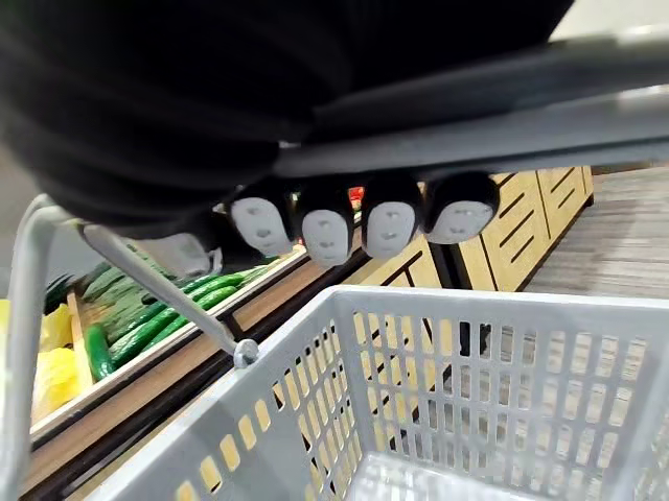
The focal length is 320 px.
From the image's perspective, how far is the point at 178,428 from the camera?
0.17 m

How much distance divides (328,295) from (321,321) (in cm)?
2.5

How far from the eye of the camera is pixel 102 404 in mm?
419

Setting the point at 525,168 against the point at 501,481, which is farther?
the point at 501,481

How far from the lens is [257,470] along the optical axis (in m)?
0.22

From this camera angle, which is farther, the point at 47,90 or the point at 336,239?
the point at 336,239

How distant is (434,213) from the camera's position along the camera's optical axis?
8.3 centimetres

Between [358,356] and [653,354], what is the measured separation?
0.20 metres

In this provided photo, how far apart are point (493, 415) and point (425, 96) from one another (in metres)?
0.28

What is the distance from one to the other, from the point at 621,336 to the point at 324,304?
0.21m

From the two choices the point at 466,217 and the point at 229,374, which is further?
the point at 229,374

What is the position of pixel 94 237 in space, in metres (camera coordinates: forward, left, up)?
(0.134, 0.098, 0.011)

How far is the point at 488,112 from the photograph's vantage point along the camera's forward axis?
0.06 metres

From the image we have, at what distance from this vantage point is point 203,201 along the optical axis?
6.6cm

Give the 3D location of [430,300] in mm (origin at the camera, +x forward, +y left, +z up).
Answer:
(269, -89, -32)

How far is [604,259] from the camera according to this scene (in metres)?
1.58

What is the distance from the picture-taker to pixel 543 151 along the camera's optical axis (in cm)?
6.4

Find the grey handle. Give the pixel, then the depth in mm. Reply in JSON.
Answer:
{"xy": [503, 132], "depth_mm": 61}
